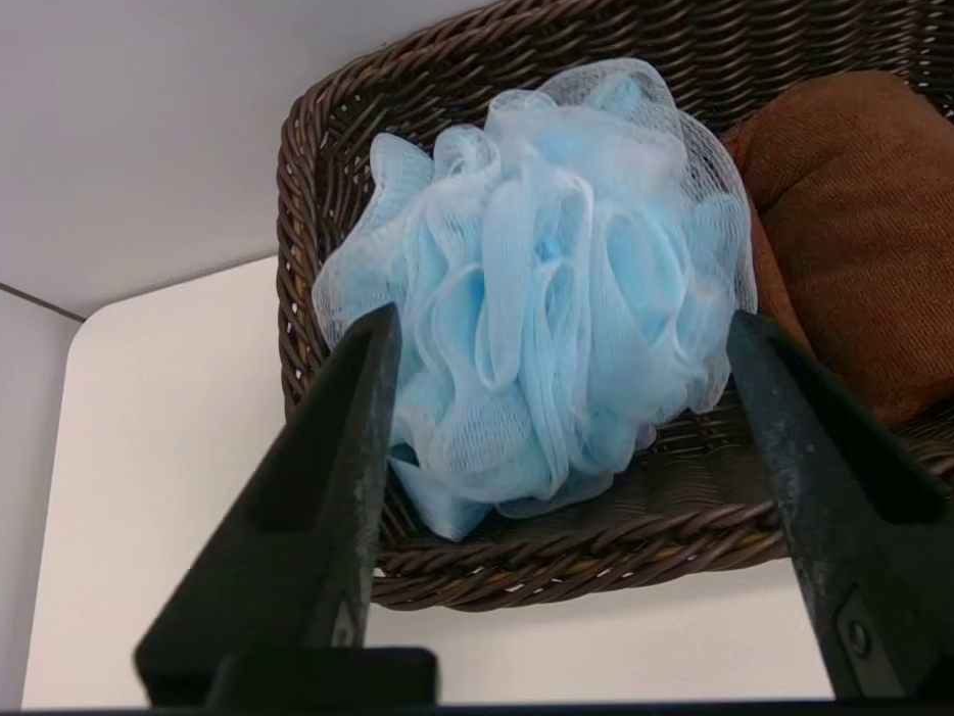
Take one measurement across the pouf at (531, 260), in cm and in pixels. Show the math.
Actual size ≈ 12.1 cm
Edges: (483, 119), (608, 487)
Size in pixels = √((608 − 483)² + (487 − 119)²) = 389 px
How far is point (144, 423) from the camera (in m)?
0.364
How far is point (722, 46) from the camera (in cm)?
24.8
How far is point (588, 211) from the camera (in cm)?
17.7
